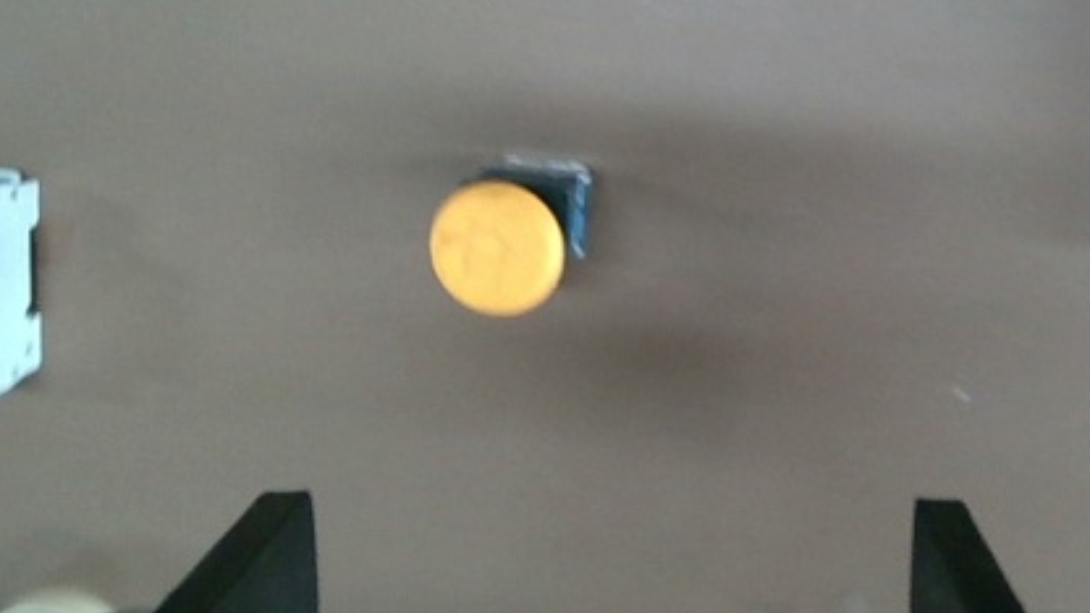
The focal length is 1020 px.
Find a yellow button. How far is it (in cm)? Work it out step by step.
Position in the image: (501, 250)
Endpoints: (431, 248), (564, 248)
Size in the image = 564 - 431 = 133 px
Real size ~ 3.9 cm
Distance = focal length * real size / size in the image = 1020 * 3.9 / 133 = 29.9 cm
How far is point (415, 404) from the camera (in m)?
0.386
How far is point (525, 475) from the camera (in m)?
0.389
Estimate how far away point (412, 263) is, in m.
0.377
